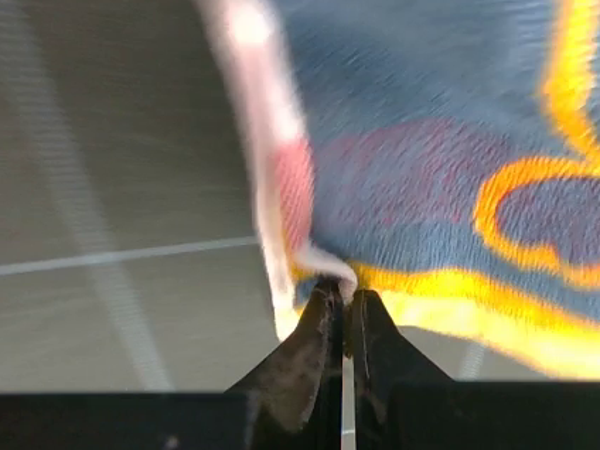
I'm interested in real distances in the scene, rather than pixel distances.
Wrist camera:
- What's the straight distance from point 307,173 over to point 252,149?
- 0.013 m
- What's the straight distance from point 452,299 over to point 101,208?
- 0.090 m
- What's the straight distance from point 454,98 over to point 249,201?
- 0.052 m
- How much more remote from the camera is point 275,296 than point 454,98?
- 0.042 m
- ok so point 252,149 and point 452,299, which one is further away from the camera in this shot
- point 452,299
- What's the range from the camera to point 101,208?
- 0.130 m
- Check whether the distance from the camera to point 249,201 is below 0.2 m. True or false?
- true
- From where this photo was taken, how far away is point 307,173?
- 0.124 m
